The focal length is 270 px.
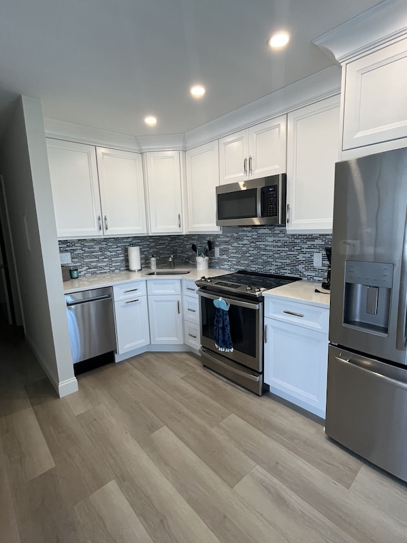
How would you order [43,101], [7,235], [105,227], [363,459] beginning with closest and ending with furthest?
[363,459]
[43,101]
[105,227]
[7,235]

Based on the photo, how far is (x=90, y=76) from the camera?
1.76 meters

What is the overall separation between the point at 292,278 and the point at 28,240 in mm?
2512

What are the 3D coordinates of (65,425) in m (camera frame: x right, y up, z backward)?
(-1.03, -1.14, -1.99)

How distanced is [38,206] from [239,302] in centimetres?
176

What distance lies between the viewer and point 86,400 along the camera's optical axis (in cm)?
227

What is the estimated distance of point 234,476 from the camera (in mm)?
1549

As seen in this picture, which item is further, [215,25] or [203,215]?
[203,215]

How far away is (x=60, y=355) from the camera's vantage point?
2309 millimetres

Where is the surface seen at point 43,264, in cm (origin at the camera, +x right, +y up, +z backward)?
(-128, 5, -214)

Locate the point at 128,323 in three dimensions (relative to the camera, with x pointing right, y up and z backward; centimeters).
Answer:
(-80, -57, -289)

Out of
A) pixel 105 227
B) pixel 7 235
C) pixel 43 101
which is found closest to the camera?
pixel 43 101

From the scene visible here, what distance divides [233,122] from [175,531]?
9.57ft

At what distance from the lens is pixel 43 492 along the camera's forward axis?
4.90ft

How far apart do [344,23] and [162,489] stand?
8.70 feet

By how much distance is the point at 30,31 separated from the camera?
1.34m

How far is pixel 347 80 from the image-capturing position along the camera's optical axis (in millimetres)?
1500

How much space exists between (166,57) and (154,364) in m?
2.60

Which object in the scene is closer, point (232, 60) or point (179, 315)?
point (232, 60)

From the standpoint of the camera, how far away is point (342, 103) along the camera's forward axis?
153cm

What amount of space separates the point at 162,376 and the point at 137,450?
0.87 m

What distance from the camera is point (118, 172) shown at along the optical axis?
2977mm
